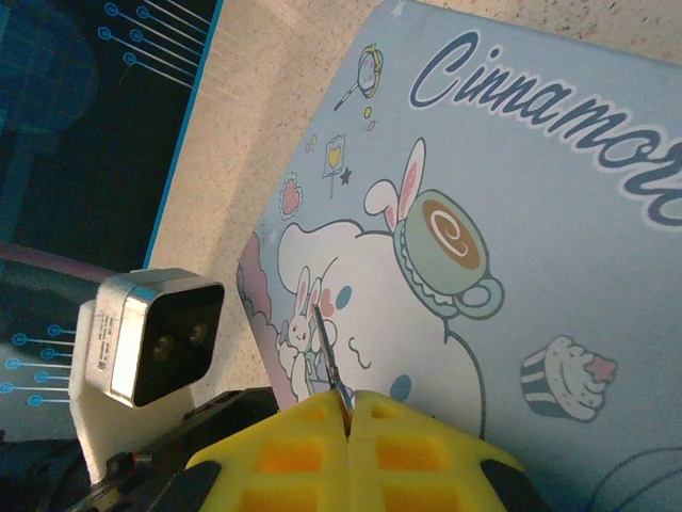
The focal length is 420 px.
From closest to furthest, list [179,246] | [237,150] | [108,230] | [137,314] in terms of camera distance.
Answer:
1. [137,314]
2. [237,150]
3. [179,246]
4. [108,230]

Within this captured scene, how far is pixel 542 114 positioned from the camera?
0.081m

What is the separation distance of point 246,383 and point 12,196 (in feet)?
1.672

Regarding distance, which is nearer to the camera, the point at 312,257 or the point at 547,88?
the point at 547,88

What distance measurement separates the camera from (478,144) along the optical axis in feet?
0.302

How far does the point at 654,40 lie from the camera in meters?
0.141

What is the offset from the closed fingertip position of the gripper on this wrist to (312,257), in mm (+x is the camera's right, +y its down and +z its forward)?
(-11, -36, 46)

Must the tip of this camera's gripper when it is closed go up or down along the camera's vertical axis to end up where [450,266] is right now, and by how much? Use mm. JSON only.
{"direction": "up", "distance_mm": 33}

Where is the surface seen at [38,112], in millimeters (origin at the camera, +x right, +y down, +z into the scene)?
(-428, -208, 582)

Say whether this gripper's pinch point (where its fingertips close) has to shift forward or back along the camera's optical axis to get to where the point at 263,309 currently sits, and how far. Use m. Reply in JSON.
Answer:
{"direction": "forward", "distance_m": 0.067}

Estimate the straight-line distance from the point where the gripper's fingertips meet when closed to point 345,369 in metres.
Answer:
0.020

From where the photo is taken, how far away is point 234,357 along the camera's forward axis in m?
0.333

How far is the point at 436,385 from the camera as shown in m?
0.089

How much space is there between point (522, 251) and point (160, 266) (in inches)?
22.27

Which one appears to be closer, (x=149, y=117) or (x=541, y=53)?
(x=541, y=53)

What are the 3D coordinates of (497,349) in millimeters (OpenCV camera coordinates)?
(30, 17, 80)

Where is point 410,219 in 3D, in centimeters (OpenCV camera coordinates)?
(1.7, -1.0, 10.5)

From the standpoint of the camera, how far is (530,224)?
7.9 centimetres

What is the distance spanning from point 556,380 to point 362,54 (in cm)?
11.8

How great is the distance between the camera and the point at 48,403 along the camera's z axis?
2.097ft

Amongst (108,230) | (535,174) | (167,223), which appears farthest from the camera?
(108,230)

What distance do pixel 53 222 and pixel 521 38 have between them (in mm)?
700

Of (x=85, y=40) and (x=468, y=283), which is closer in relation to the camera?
(x=468, y=283)

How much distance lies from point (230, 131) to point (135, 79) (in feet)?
1.000

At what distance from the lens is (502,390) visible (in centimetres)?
7.8

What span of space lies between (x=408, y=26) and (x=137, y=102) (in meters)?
0.654

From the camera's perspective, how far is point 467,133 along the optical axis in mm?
95
